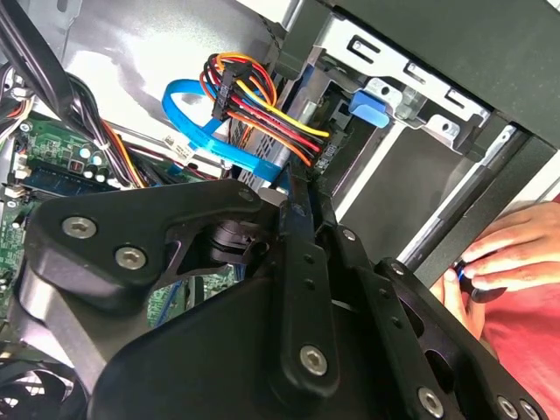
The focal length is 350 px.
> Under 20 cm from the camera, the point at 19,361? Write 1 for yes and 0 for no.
0
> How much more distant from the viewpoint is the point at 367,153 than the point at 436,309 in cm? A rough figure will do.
5 cm
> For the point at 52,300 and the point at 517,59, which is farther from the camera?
the point at 517,59
